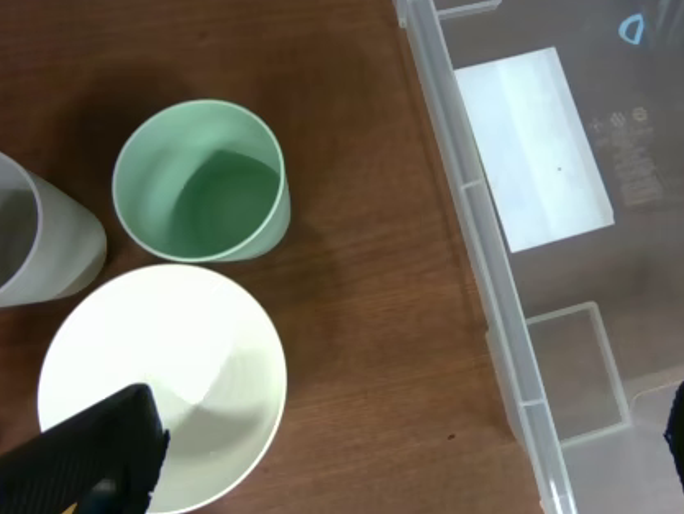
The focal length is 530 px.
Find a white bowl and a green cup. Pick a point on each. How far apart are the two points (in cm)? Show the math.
White bowl: pixel (169, 329), depth ≈ 30.5 cm
Green cup: pixel (199, 171), depth ≈ 30.6 cm
Difference across the image ≈ 9.2 cm
Depth difference = 30.6 - 30.5 = 0.1 cm
Distance = √(difference across the image² + depth difference²) = √(9.2² + 0.1²) = 9.2 cm
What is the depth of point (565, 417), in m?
0.317
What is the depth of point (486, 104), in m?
0.346
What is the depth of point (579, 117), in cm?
34.8
